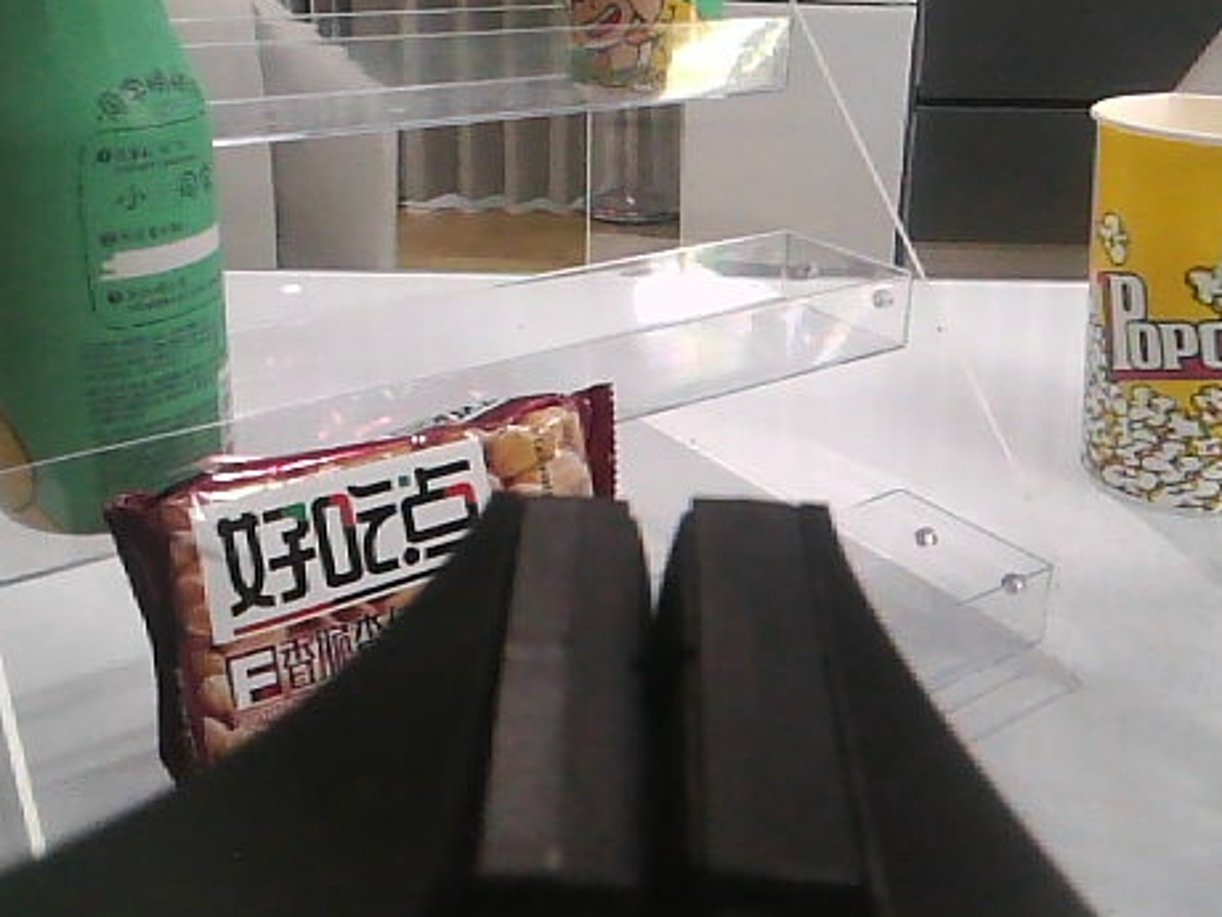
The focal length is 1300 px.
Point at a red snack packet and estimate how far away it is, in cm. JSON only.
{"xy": [266, 567], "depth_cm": 32.8}
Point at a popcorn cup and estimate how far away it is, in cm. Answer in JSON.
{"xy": [1186, 365], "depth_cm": 58.0}
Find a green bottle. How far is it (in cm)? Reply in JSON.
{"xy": [78, 126], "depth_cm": 32.4}
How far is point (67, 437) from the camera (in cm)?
34.4
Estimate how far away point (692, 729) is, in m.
0.081
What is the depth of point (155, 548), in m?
0.319
